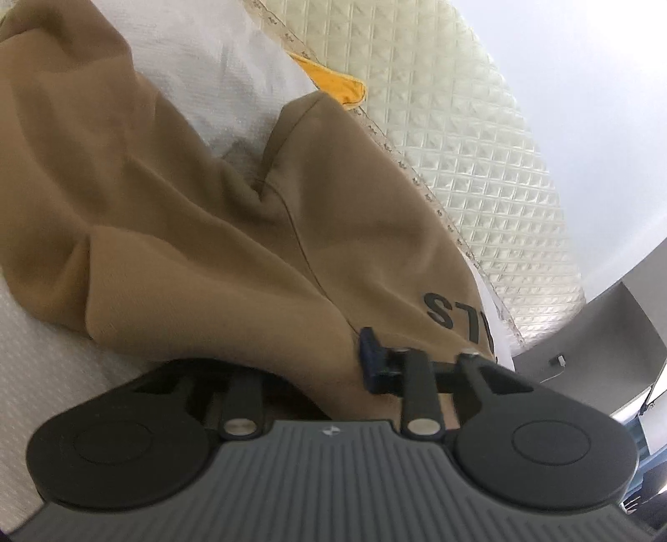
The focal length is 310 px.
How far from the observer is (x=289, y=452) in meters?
0.054

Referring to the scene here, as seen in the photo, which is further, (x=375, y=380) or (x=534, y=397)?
(x=375, y=380)

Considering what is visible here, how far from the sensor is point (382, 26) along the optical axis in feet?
1.789

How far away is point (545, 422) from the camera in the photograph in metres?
0.053

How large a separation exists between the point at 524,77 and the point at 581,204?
531mm

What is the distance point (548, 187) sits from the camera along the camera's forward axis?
78.7 centimetres

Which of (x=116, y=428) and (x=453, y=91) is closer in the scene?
(x=116, y=428)

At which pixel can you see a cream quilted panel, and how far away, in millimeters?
[480,146], 716 millimeters

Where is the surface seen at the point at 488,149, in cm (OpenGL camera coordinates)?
(39.2, 29.4, -72.1)

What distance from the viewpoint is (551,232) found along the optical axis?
0.881m

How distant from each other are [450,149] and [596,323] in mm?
1305

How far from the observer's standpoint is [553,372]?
1.394 m

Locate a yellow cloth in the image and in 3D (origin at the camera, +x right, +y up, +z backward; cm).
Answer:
(338, 84), at (0.0, 37.1, -58.5)

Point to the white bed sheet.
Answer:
(221, 84)

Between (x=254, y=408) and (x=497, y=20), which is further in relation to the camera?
(x=497, y=20)

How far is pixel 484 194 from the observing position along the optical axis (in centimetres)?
79.6

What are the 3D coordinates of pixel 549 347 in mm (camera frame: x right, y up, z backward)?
(1036, -423, -1254)

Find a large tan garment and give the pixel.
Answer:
[188,217]

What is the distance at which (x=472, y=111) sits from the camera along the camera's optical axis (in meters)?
0.662

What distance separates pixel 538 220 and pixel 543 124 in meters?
0.306

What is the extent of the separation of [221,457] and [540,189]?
1007mm
